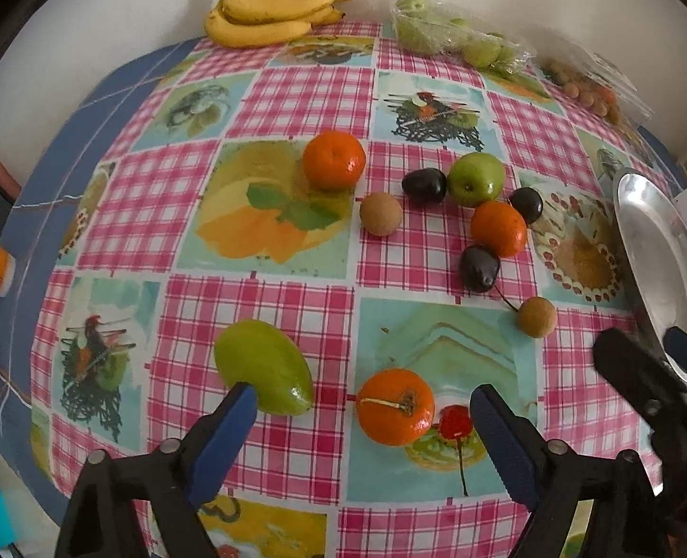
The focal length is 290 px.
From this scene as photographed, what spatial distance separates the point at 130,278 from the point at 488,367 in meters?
0.25

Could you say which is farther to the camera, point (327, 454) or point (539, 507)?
point (327, 454)

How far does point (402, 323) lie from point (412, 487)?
0.309 feet

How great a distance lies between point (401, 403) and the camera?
0.12 m

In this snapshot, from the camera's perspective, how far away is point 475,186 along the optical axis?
6.42 inches

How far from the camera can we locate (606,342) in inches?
5.66

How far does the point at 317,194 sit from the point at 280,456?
0.17 m

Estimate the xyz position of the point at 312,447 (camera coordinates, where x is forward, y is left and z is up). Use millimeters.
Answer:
(136, 18, -88)

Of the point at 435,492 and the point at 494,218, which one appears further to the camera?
the point at 494,218

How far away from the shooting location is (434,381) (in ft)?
0.49

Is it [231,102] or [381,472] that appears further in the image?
[231,102]

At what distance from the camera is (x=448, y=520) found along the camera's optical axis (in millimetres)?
115

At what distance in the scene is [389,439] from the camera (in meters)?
0.12

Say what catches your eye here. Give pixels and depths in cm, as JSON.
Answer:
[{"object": "red cherry", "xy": [456, 423], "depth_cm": 13.9}, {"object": "green mango", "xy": [265, 368], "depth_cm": 12.1}]

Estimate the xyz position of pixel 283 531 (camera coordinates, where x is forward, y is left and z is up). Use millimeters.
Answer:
(115, 37, -138)

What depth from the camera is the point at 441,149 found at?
213 mm

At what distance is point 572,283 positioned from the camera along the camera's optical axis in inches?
6.70

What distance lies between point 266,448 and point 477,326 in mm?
140
